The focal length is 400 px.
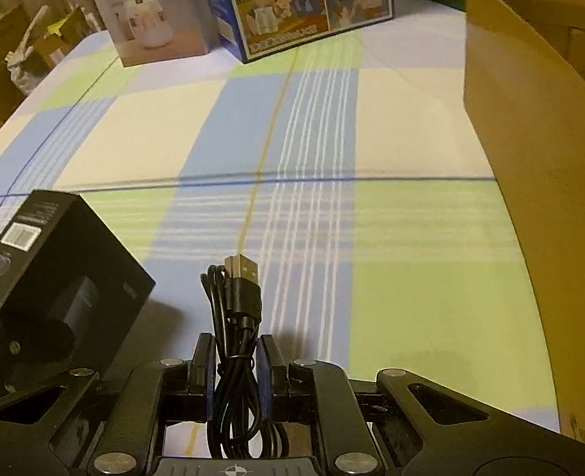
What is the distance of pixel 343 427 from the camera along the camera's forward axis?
2.68 inches

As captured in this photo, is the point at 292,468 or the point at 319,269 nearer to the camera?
the point at 292,468

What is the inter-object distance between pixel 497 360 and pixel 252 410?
147mm

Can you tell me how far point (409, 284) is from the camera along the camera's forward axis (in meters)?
0.24

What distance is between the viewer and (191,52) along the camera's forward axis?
1.594 feet

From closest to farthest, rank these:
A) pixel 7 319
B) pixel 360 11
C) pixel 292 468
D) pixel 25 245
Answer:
1. pixel 292 468
2. pixel 7 319
3. pixel 25 245
4. pixel 360 11

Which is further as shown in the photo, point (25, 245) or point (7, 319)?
point (25, 245)

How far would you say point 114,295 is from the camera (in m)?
0.20

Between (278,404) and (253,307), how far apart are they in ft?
0.20

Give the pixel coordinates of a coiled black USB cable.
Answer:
(236, 322)

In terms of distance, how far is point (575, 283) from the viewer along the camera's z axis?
0.538 ft

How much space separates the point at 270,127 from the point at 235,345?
26.1 cm

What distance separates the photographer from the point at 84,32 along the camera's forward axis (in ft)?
3.24

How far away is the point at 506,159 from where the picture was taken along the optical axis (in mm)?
254

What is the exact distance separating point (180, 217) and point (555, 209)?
253 mm

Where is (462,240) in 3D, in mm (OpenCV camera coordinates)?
(111, 1, 254)

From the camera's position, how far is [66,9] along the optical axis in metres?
1.34

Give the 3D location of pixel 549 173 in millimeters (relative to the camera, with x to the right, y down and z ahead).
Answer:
(138, -34, 187)
